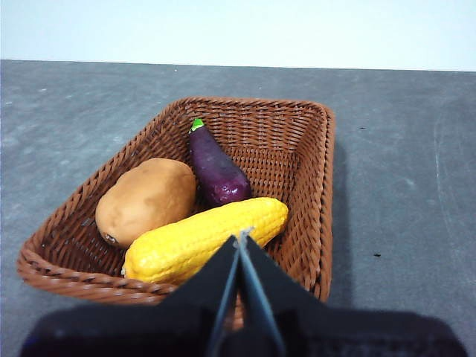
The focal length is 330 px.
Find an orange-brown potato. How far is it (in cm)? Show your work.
Pixel: (144, 199)
Edge pixels: (96, 224), (193, 175)
Apparent size = √((193 − 96)² + (224 − 175)²) = 109 px
Real size ≈ 8.3 cm
Distance = focal length × real size ÷ apparent size = 330 × 8.3 ÷ 109 = 25.1 cm
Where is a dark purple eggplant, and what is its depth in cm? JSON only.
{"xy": [215, 172], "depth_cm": 29.3}
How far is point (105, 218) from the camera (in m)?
0.241
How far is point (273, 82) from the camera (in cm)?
63.6
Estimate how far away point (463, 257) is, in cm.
27.7
